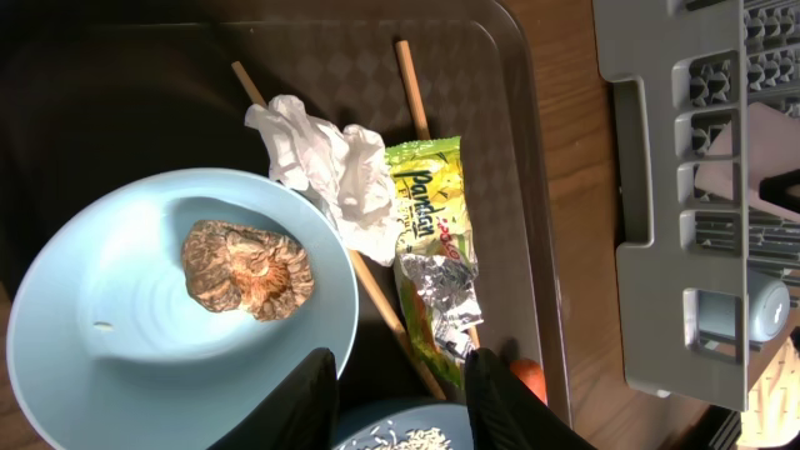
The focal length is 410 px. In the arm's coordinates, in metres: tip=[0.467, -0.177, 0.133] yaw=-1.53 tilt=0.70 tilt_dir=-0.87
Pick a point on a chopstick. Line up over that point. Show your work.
Chopstick: pixel (368, 285)
Spot straight below the gripper: (262, 283)
Gap right in the picture ≈ 0.063 m
Gap up in the picture ≈ -0.010 m
Picture right, in the arm's axes = (cos(yaw), sin(yaw)) = (cos(-1.53), sin(-1.53)) = (0.041, -0.999)
Picture up, in the arm's axes = (-sin(yaw), cos(yaw)) = (0.999, 0.041)
Move = gap right · picture right + gap up · picture up = 0.063 · (0.041, -0.999) + (-0.010) · (0.999, 0.041) = (-0.007, -0.063) m
New position = tip + move = (0.467, -0.177) + (-0.007, -0.063) = (0.460, -0.240) m
Distance to move = √((-0.007)² + (-0.063)²) = 0.063 m
Lined up before the move (within 0.02 m)? 0.063 ≥ 0.02, so no
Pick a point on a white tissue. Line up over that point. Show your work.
White tissue: pixel (329, 163)
Spot straight below the gripper: (262, 283)
Gap right in the picture ≈ 0.017 m
Gap up in the picture ≈ 0.055 m
Picture right, in the arm's axes = (cos(yaw), sin(yaw)) = (cos(-1.53), sin(-1.53)) = (0.041, -0.999)
Picture up, in the arm's axes = (-sin(yaw), cos(yaw)) = (0.999, 0.041)
Move = gap right · picture right + gap up · picture up = 0.017 · (0.041, -0.999) + 0.055 · (0.999, 0.041) = (0.056, -0.015) m
New position = tip + move = (0.467, -0.177) + (0.056, -0.015) = (0.523, -0.192) m
Distance to move = √(0.056² + (-0.015)²) = 0.058 m
Lined up before the move (within 0.02 m)? 0.058 ≥ 0.02, so no
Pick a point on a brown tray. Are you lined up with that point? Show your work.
Brown tray: pixel (123, 106)
Spot straight below the gripper: (262, 283)
Gap right in the picture ≈ -0.055 m
Gap up in the picture ≈ 0.079 m
Picture right, in the arm's axes = (cos(yaw), sin(yaw)) = (cos(-1.53), sin(-1.53)) = (0.041, -0.999)
Picture up, in the arm's axes = (-sin(yaw), cos(yaw)) = (0.999, 0.041)
Move = gap right · picture right + gap up · picture up = -0.055 · (0.041, -0.999) + 0.079 · (0.999, 0.041) = (0.077, 0.058) m
New position = tip + move = (0.467, -0.177) + (0.077, 0.058) = (0.544, -0.119) m
Distance to move = √(0.077² + 0.058²) = 0.096 m
Lined up (within 0.02 m)? 0.096 ≥ 0.02, so no
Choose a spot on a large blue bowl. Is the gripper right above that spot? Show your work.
Large blue bowl: pixel (143, 373)
Spot straight below the gripper: (262, 283)
Gap right in the picture ≈ -0.051 m
Gap up in the picture ≈ -0.039 m
Picture right, in the arm's axes = (cos(yaw), sin(yaw)) = (cos(-1.53), sin(-1.53)) = (0.041, -0.999)
Picture up, in the arm's axes = (-sin(yaw), cos(yaw)) = (0.999, 0.041)
Move = gap right · picture right + gap up · picture up = -0.051 · (0.041, -0.999) + (-0.039) · (0.999, 0.041) = (-0.041, 0.049) m
New position = tip + move = (0.467, -0.177) + (-0.041, 0.049) = (0.426, -0.128) m
Distance to move = √((-0.041)² + 0.049²) = 0.064 m
Lined up (within 0.02 m)? 0.064 ≥ 0.02, so no
